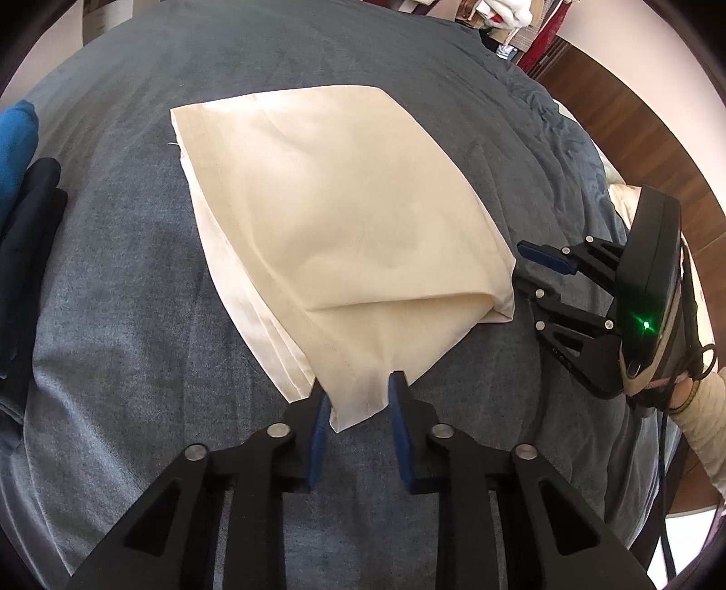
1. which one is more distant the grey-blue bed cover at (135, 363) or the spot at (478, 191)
spot at (478, 191)
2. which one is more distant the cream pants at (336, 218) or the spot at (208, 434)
cream pants at (336, 218)
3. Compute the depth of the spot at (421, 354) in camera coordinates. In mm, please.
136
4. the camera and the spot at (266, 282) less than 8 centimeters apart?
no
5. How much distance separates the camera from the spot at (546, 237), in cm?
27
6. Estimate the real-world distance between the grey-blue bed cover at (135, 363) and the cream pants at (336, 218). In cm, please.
13
